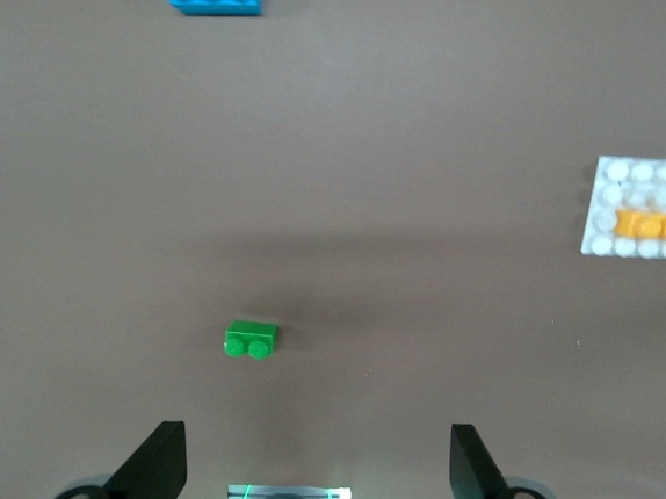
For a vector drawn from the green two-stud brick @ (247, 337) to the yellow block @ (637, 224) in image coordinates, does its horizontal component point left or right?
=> right
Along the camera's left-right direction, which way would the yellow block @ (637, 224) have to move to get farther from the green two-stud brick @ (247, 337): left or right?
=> right
